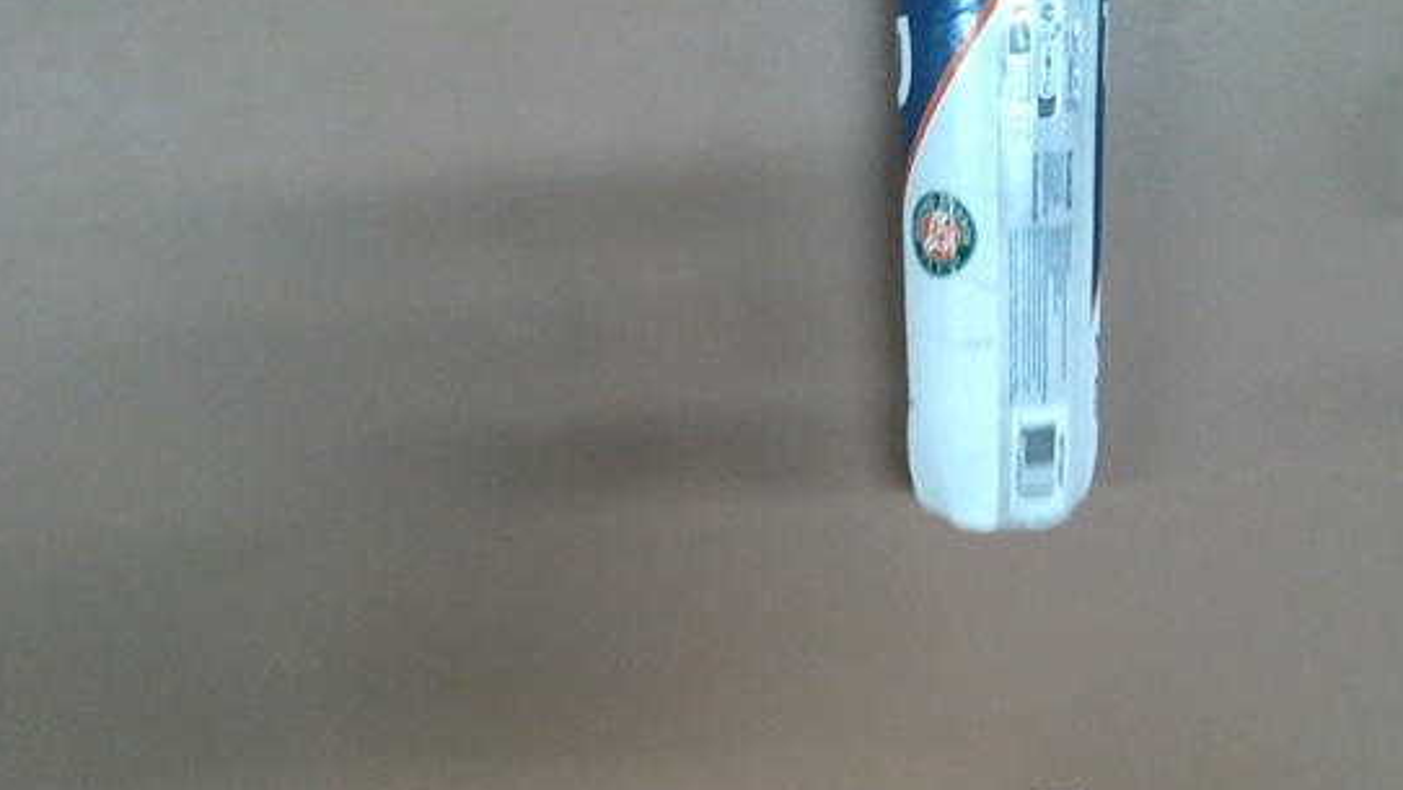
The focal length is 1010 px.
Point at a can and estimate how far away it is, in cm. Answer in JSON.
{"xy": [1000, 16], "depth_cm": 31.9}
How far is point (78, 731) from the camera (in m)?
0.510
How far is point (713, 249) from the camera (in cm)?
41.5
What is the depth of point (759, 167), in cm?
40.3
